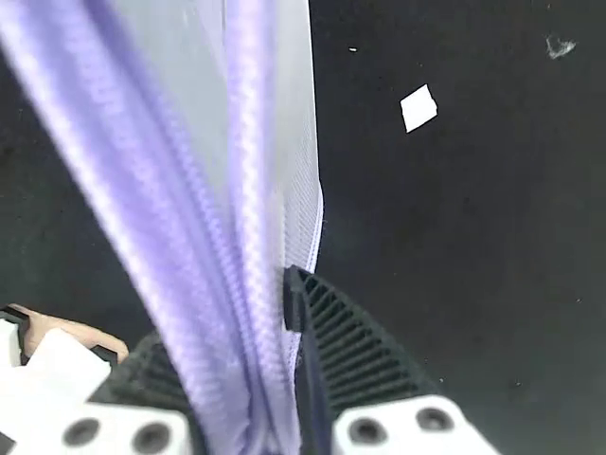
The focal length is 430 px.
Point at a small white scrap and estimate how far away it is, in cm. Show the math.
Position in the image: (419, 108)
Edges: (403, 116), (433, 98)
Size in the image = √((433 − 403)² + (116 − 98)²) = 35 px
Actual size ≈ 2.2 cm
Depth = focal length × actual size ÷ size in the image = 430 × 2.2 ÷ 35 = 27.0 cm
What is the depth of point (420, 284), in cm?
29.8
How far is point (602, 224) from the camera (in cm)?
32.4
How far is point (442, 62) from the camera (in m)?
0.265
